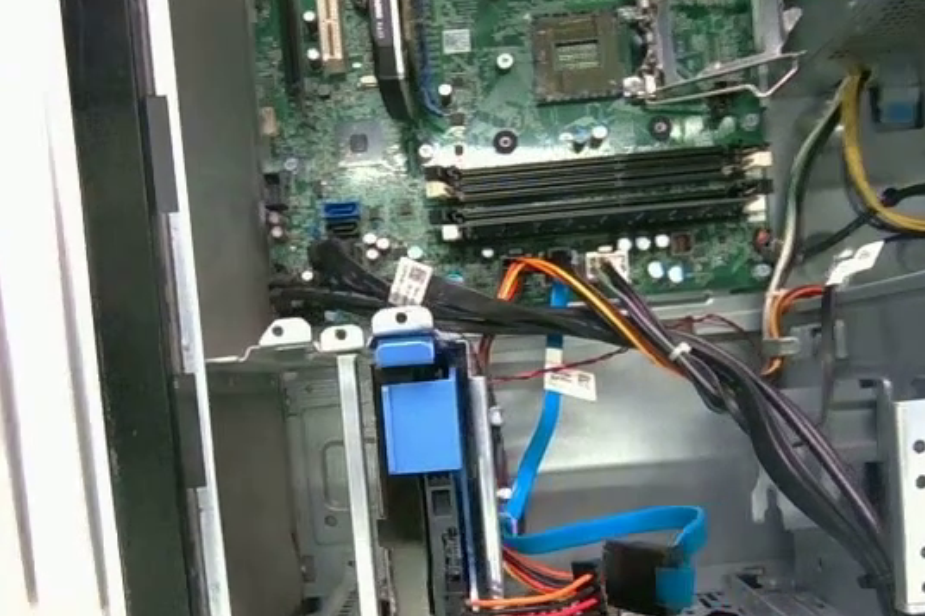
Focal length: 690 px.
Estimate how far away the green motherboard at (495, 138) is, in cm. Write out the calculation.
Real size ≈ 24.5 cm
Edge pixels: (263, 138), (763, 138)
Size in the image = 763 − 263 = 500 px
Depth = focal length × real size ÷ size in the image = 690 × 24.5 ÷ 500 = 33.8 cm
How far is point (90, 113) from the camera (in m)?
0.181
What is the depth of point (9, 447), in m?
0.365
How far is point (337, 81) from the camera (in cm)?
33.4
